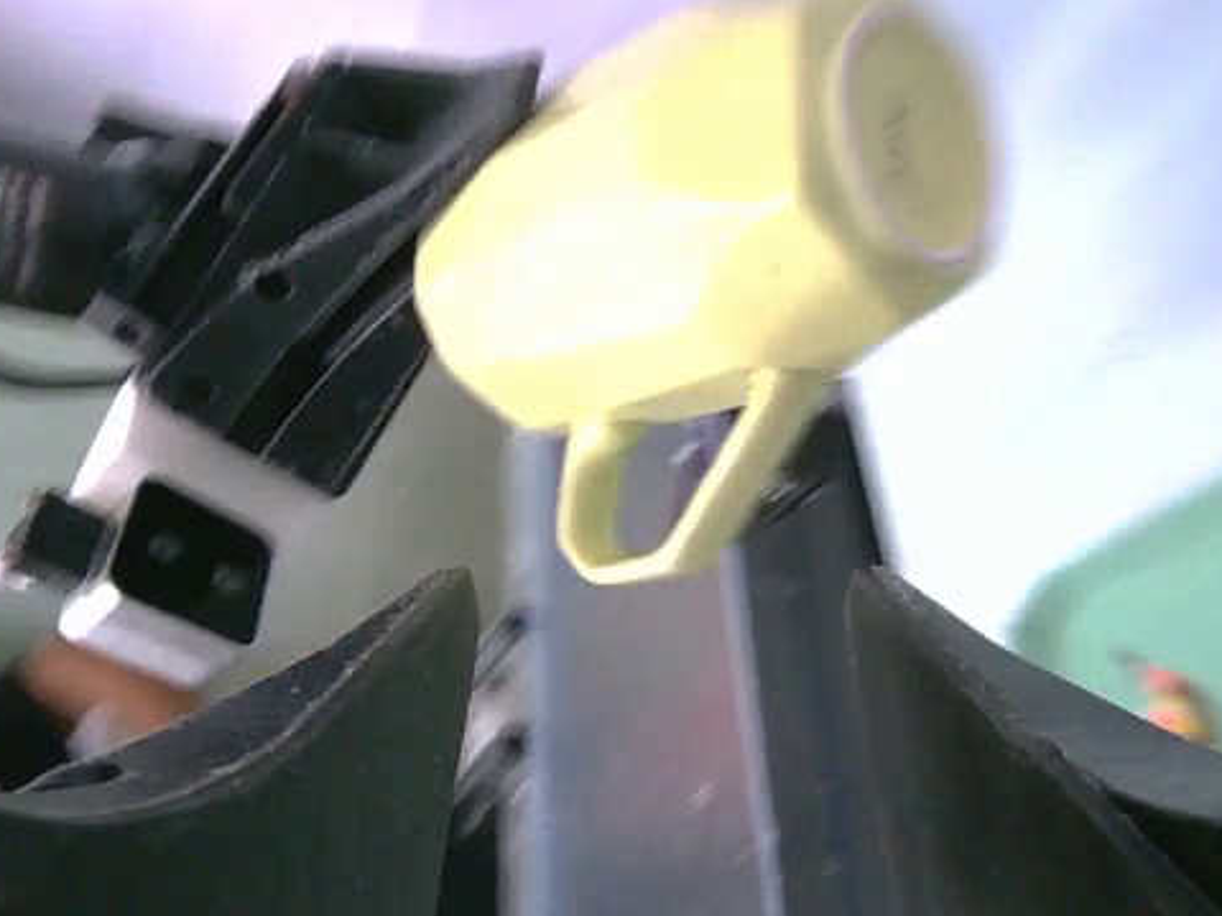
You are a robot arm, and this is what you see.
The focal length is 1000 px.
What's the distance to the mug at (751, 192) from the camera position, in centimeters?
Answer: 16.3 cm
depth from camera for the handle
[centimeters]
Answer: 19.1 cm
What's the span of the mug at (751, 192) along its longest direction, in centimeters?
Answer: 11.7 cm
